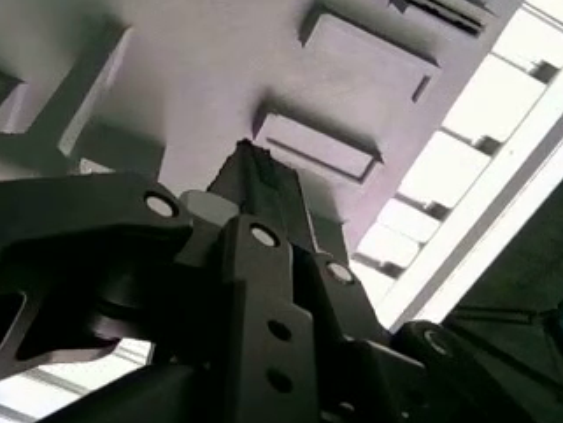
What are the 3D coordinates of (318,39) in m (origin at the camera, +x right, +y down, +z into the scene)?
(0.014, -0.070, 0.288)

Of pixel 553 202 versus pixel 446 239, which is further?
pixel 553 202

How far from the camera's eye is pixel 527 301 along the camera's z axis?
4.510 feet

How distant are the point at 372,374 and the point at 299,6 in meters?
0.22

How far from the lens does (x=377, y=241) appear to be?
359 millimetres

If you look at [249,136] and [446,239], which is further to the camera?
[446,239]

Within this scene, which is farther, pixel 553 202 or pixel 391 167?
pixel 553 202

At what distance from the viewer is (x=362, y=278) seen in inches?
14.61

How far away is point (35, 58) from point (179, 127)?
70mm

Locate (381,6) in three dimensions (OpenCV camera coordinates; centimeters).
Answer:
(4.0, -8.4, 29.2)

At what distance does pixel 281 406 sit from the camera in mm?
80

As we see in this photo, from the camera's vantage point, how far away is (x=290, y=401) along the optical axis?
0.08 meters

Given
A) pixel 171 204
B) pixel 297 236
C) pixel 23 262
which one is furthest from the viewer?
pixel 297 236

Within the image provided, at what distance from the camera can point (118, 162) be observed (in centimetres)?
29.0

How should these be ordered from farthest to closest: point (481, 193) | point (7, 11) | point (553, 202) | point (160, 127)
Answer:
point (553, 202), point (481, 193), point (160, 127), point (7, 11)

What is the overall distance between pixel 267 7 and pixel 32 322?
0.710ft

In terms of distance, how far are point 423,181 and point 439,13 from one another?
0.09m

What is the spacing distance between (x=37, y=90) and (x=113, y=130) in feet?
0.12

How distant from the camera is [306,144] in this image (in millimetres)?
312

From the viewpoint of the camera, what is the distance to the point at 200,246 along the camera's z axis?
0.12 metres

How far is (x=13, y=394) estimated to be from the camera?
0.40 m

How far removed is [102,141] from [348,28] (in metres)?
0.11

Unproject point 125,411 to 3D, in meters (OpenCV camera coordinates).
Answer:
(-0.018, 0.022, 0.076)
